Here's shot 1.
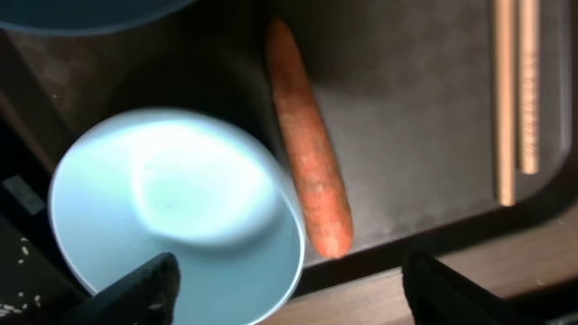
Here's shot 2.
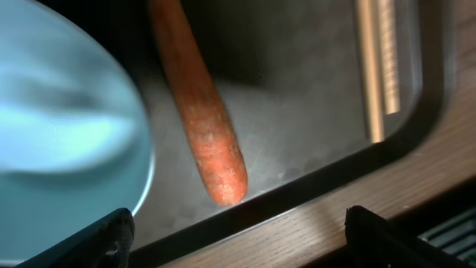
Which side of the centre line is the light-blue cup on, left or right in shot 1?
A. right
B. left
B
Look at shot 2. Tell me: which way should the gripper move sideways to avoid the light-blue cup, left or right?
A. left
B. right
B
